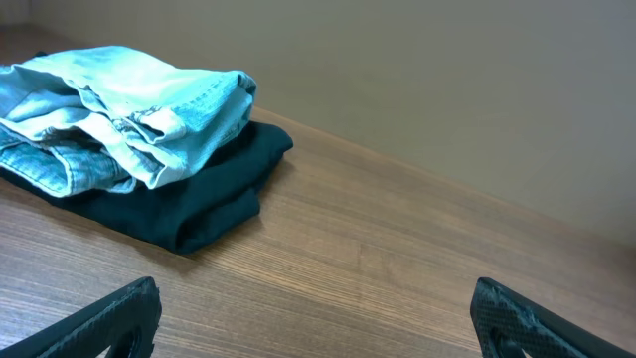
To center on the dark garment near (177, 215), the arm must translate left.
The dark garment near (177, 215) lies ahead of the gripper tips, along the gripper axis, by 16 cm.
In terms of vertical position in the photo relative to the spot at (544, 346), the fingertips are further up.
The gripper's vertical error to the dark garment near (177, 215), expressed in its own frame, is 7 cm down.
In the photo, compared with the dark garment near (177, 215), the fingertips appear lower.
